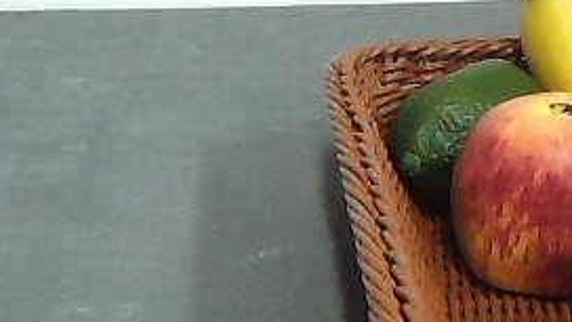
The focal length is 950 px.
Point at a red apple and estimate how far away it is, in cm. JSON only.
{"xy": [552, 177], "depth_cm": 31.8}
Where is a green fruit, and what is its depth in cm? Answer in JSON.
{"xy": [436, 118], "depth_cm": 38.5}
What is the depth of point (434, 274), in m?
0.361
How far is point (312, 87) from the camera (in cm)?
56.5
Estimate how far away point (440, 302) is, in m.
0.346
